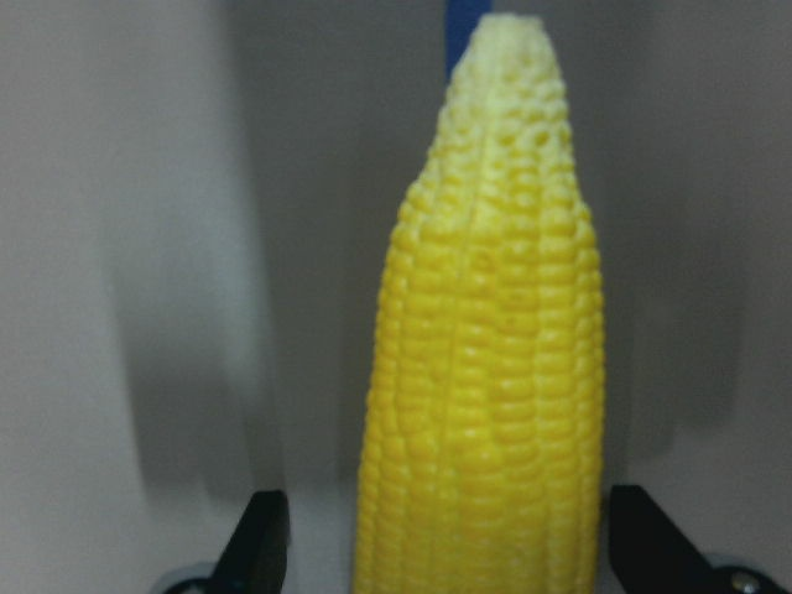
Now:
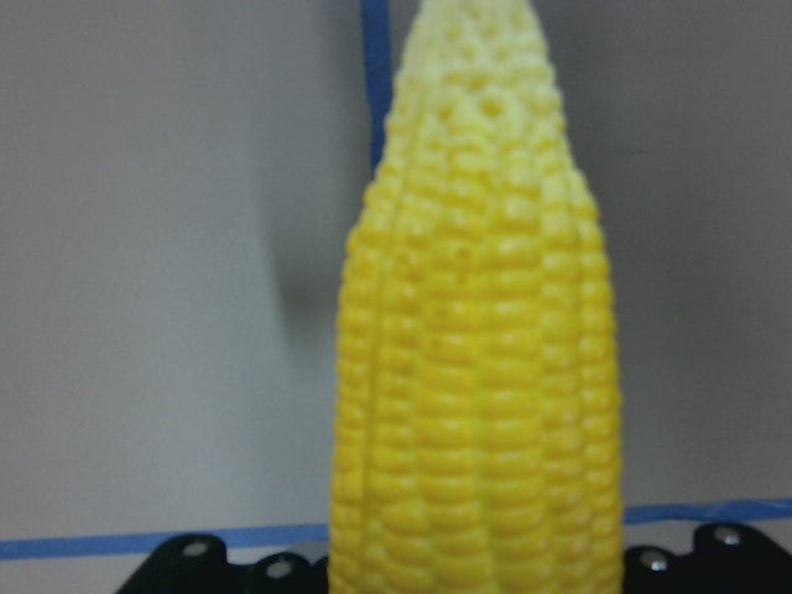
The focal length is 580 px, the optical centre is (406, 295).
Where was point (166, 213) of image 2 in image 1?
[85, 152]
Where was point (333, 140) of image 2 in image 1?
[379, 30]
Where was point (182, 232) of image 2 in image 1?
[114, 185]
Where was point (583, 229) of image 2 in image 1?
moved
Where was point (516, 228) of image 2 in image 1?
moved
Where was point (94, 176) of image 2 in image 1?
out of view
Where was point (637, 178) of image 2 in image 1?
out of view
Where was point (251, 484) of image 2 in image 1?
hidden
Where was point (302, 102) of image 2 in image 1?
out of view
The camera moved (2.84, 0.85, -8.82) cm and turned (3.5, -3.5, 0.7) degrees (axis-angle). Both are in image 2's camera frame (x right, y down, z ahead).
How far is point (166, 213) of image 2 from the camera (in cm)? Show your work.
In image 1: (85, 152)
Lens distortion: small
With the camera's turn undone = (85, 152) rotated by (-3.5, 3.5, -0.7) degrees = (132, 196)
Shift in x = 132 - 166 = -34 px
Pixels from centre = 132 - 406 = -274 px
Depth = (focal length · move right - pixels from centre · move ahead) / shift = (580 · 2.84 - (-274) · (-8.82)) / (-34) = (1647.2 - 2416.68) / (-34) = -769.48 / (-34) = 22.6 cm
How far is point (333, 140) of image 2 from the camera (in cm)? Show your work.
In image 1: (379, 30)
Lens distortion: small
With the camera's turn undone = (379, 30) rotated by (-3.5, 3.5, -0.7) degrees = (412, 72)
Shift in x = 412 - 333 = 79 px
Pixels from centre = 412 - 406 = 6 px
Depth = (focal length · move right - pixels from centre · move ahead) / shift = (580 · 2.84 - 6 · (-8.82)) / 79 = (1647.2 - (-52.92)) / 79 = 1700.12 / 79 = 21.5 cm
